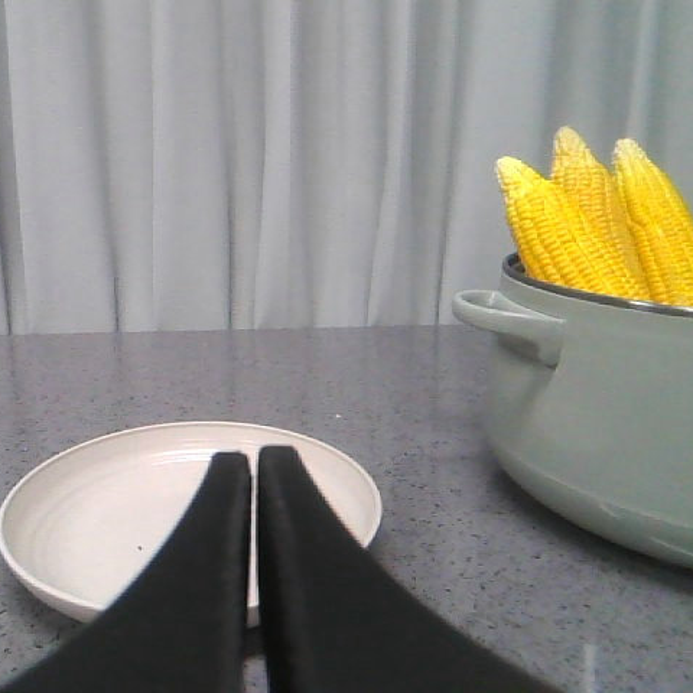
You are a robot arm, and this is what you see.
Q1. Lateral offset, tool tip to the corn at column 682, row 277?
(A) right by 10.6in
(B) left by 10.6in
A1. (A) right by 10.6in

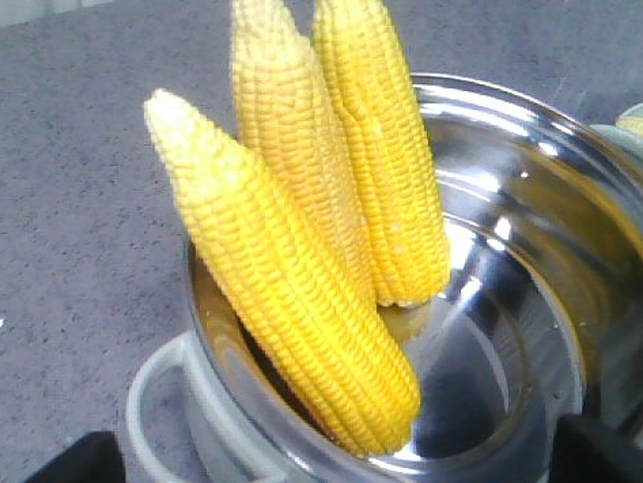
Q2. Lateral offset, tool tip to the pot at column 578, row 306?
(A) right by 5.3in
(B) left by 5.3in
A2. (A) right by 5.3in

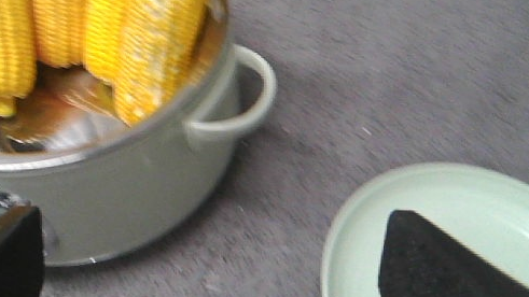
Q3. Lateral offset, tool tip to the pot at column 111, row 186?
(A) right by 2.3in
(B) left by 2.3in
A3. (B) left by 2.3in

